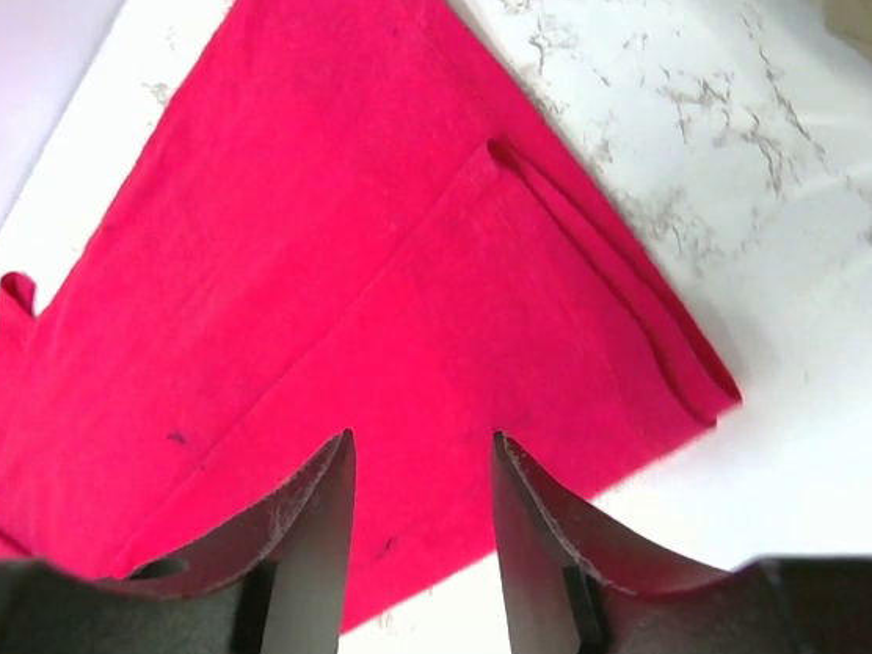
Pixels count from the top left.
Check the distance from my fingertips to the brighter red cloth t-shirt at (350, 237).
Approx. 16.2 centimeters
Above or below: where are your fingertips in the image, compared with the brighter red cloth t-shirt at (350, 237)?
Below
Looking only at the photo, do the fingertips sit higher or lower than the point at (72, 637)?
Higher
